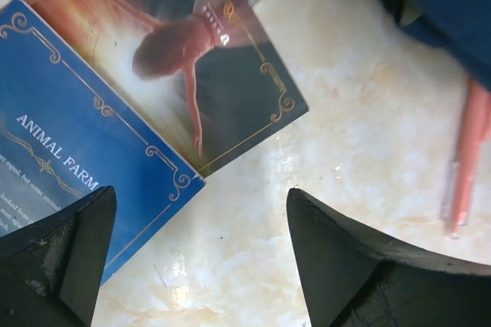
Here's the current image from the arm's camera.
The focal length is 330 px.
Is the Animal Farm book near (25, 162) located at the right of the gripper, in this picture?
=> no
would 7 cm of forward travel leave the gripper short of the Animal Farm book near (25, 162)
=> no
